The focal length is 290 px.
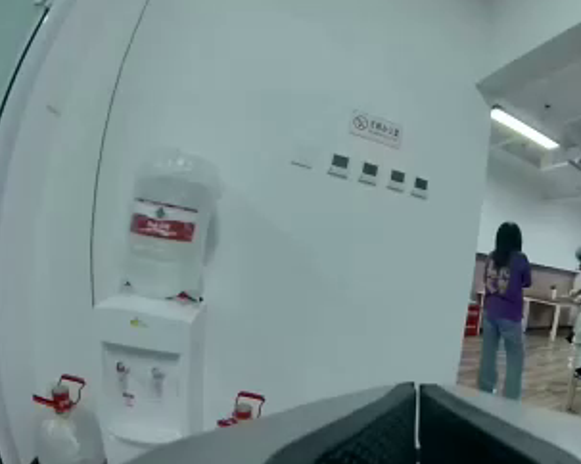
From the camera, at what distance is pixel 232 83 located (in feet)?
3.91

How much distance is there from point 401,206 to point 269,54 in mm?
893

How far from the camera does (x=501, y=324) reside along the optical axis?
74.16 inches

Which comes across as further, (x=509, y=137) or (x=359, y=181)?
(x=509, y=137)

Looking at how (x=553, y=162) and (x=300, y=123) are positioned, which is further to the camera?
(x=553, y=162)

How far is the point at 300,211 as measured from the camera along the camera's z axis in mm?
1213

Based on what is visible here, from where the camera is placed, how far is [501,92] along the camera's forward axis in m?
1.29

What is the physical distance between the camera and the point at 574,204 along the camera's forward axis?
4004 mm

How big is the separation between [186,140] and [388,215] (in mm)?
884

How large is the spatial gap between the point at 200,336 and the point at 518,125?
3.79m

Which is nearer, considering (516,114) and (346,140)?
(346,140)

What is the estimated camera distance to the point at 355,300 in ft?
4.02

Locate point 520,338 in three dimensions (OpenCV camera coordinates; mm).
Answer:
(1802, 909, 1752)

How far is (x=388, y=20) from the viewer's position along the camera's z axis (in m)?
1.27

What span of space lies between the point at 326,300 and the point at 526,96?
3981mm

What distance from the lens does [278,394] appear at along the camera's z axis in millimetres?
1181

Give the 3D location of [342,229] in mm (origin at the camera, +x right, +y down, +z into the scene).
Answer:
(213, -13, 1228)

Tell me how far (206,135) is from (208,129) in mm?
24

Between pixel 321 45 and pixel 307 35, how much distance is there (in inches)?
2.98

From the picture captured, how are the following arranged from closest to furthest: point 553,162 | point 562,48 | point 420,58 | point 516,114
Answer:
1. point 562,48
2. point 420,58
3. point 516,114
4. point 553,162

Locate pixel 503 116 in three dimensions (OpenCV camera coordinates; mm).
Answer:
(2347, -1445, 2617)

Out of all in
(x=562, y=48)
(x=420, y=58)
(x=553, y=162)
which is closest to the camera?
(x=562, y=48)

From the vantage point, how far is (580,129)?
9.161 ft
